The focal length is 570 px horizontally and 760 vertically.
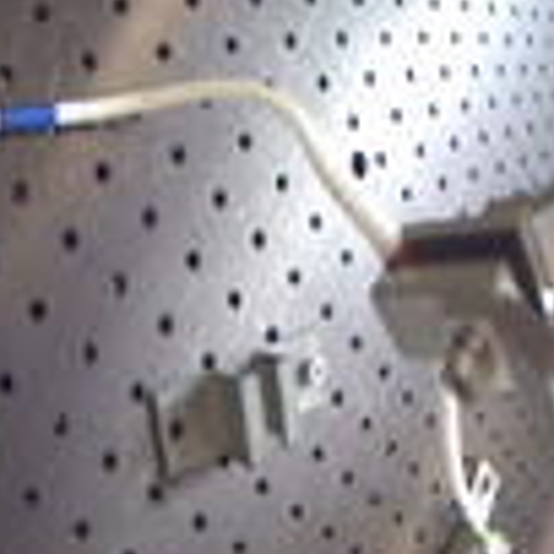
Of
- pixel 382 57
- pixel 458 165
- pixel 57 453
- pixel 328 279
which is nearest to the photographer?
pixel 57 453

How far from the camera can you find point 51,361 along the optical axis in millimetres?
211

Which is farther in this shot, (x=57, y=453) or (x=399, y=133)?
(x=399, y=133)

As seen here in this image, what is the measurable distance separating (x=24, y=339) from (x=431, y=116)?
0.831 ft

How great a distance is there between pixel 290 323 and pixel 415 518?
13.8cm

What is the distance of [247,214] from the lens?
10.37 inches

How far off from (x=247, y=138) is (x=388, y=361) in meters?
0.123

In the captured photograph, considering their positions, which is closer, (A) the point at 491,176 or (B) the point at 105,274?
(B) the point at 105,274

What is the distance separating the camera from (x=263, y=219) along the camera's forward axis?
0.269m

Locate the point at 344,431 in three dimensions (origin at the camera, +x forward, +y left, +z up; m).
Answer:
(0.301, -0.036, -0.062)

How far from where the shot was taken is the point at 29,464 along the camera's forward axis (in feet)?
0.675

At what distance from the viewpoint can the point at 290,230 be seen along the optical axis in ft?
0.911

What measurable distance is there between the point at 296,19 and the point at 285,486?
0.177m

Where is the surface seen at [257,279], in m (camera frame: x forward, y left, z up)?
(0.267, 0.009, -0.001)

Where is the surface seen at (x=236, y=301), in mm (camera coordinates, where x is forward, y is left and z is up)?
(268, 19, -9)

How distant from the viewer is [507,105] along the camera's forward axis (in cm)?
39.5

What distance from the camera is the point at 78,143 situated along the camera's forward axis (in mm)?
216

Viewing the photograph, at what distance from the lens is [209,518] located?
252 millimetres

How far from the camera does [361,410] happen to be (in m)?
0.307

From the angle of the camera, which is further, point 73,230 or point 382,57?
point 382,57

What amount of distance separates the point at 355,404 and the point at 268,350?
0.065 meters

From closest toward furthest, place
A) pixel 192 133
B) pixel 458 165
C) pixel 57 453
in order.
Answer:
pixel 57 453 < pixel 192 133 < pixel 458 165

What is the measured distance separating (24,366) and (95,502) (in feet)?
0.171
